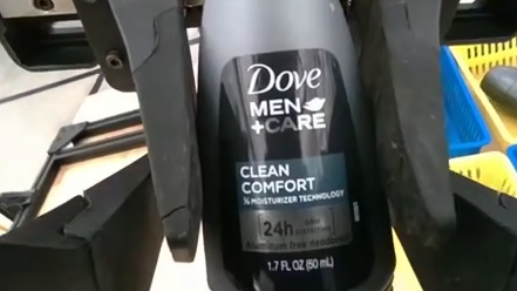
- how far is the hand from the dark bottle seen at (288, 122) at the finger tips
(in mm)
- Around 37 mm.
